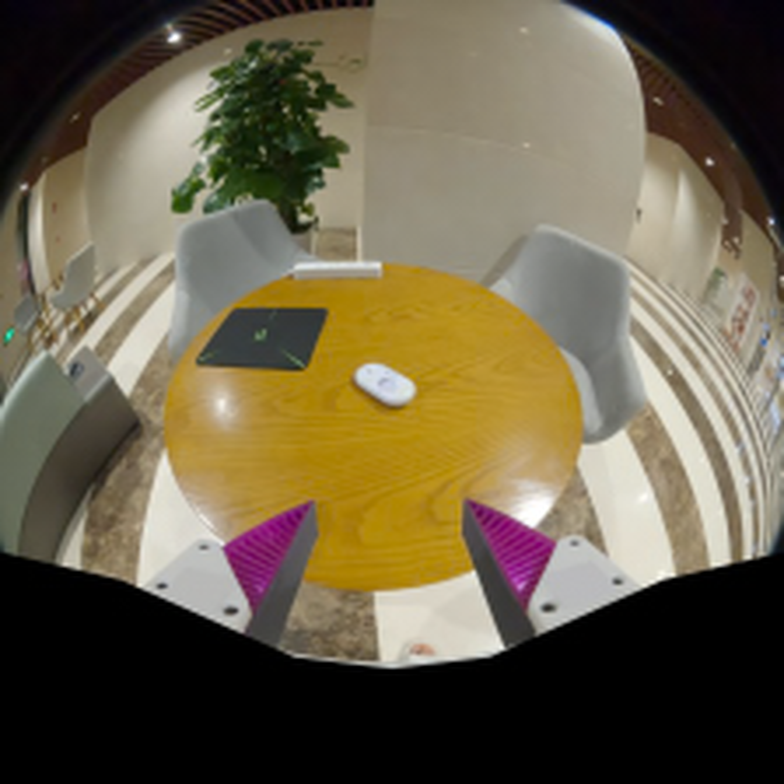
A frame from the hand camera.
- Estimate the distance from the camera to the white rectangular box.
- 0.747 m.
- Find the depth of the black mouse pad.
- 0.576 m.
